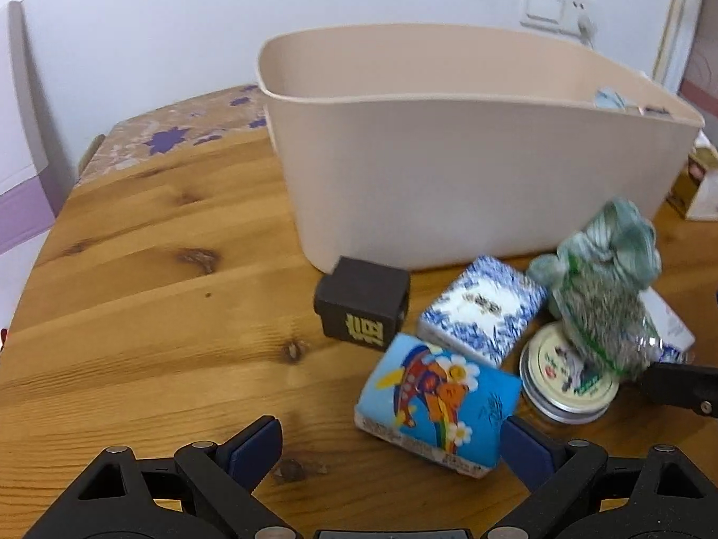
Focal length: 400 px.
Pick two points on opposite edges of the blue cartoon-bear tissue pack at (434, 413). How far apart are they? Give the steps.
Actual size: about 4.9 cm
Edge pixels: (418, 454), (459, 355)
Apparent size = sqrt((459 - 418)^2 + (454 - 355)^2) = 107 px
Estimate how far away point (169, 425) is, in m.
0.18
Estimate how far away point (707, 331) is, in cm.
22.3
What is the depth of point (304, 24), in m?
0.44
